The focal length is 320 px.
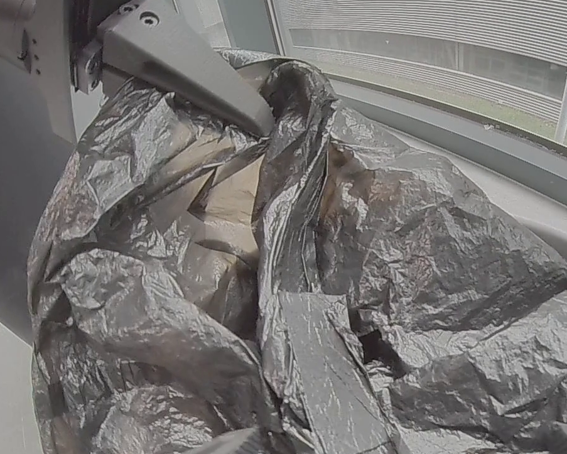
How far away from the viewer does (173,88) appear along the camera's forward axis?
0.12 metres

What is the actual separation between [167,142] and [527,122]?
1.917 feet

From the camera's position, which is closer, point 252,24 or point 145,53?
point 145,53

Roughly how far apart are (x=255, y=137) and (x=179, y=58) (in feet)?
0.14

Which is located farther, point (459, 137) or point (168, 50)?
point (459, 137)

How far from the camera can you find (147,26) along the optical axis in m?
0.11

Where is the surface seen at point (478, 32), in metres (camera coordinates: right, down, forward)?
(0.307, -0.353, 0.455)

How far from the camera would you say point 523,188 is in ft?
1.42

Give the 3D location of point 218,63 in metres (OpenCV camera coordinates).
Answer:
(-0.027, -0.061, 0.123)

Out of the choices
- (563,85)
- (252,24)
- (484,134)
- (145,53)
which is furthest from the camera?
(252,24)

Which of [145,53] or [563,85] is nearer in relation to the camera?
[145,53]

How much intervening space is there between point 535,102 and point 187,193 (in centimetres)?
56.5

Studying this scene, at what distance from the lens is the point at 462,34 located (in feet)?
1.59

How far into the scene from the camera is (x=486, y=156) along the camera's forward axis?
1.577 ft

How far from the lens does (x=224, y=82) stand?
0.12 m

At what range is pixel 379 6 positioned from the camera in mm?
629

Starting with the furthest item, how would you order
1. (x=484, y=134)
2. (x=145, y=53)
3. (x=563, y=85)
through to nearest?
(x=484, y=134)
(x=563, y=85)
(x=145, y=53)

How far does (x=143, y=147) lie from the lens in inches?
4.37

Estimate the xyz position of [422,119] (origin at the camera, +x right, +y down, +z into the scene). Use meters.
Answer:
(0.261, -0.220, 0.594)

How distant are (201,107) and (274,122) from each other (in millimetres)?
30

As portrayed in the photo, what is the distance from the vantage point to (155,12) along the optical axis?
113mm

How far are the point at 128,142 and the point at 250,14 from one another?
1.12 meters

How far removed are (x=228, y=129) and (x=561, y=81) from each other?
0.52 metres
